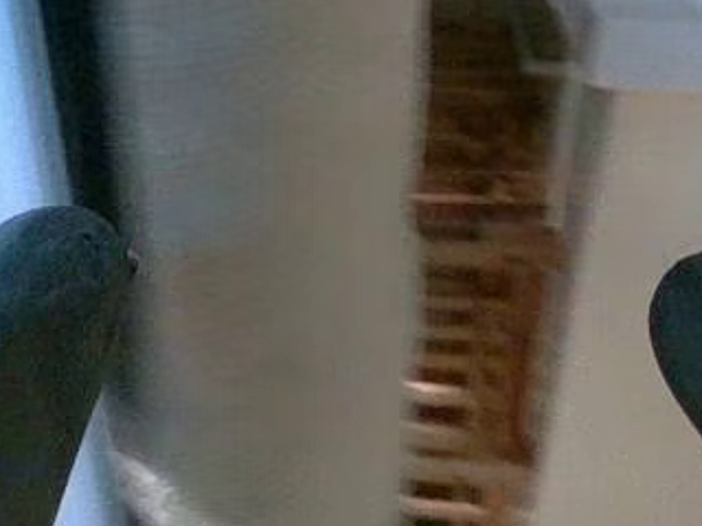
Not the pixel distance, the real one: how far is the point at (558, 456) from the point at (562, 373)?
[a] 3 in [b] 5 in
a
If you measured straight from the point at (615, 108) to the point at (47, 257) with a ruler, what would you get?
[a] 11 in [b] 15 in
b
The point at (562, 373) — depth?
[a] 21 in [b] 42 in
a
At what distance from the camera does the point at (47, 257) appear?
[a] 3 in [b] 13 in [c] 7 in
a
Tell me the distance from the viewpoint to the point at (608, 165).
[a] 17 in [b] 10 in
a
